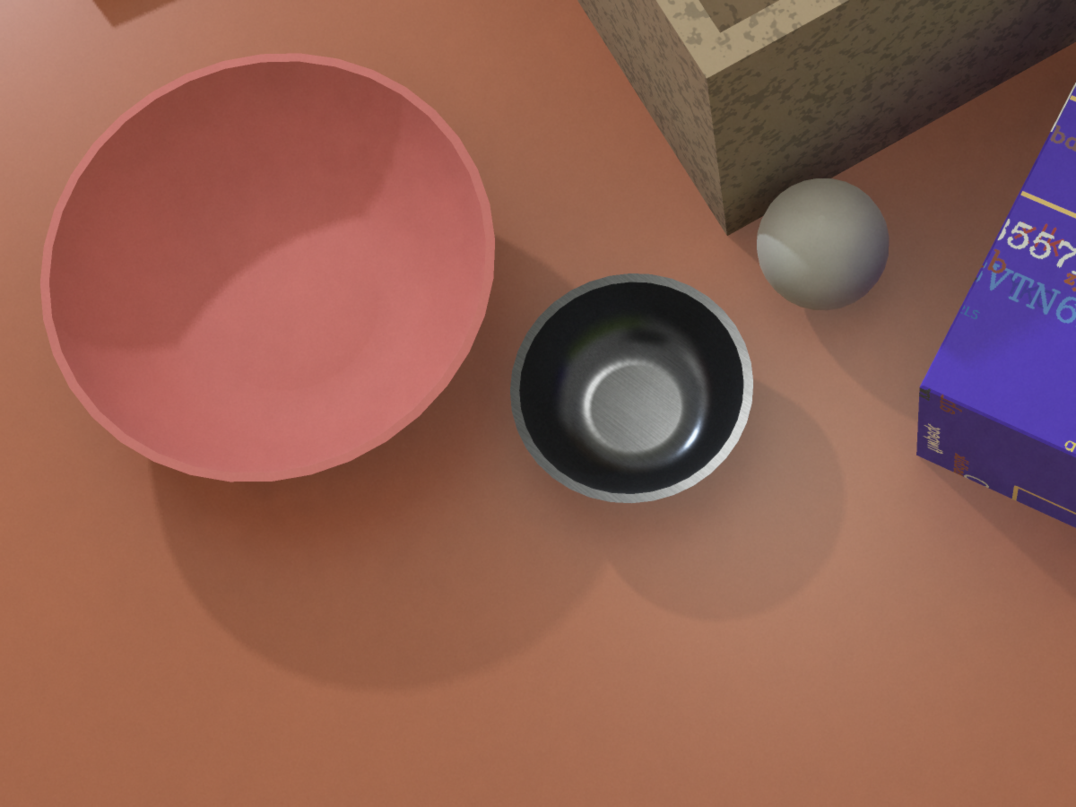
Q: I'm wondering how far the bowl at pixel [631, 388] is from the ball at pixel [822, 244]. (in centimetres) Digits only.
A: 8.1
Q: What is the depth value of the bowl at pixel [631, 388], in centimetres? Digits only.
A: 90.4
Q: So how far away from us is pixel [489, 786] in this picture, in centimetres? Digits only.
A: 87.0
